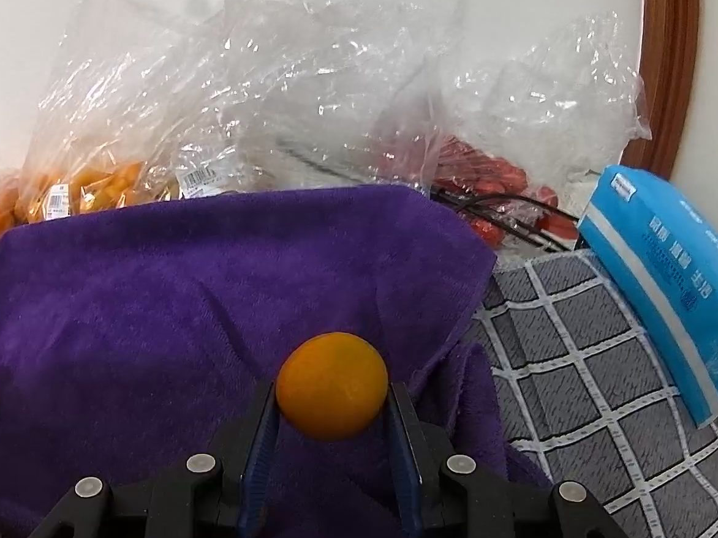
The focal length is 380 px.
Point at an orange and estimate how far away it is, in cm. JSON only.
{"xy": [332, 384], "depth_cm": 10.2}
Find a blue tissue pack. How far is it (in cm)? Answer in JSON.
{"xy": [652, 273], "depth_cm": 15.1}
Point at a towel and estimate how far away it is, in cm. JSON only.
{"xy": [125, 332], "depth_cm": 18.9}
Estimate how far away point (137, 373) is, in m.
0.169
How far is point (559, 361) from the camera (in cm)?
16.1
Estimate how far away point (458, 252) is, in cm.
18.3
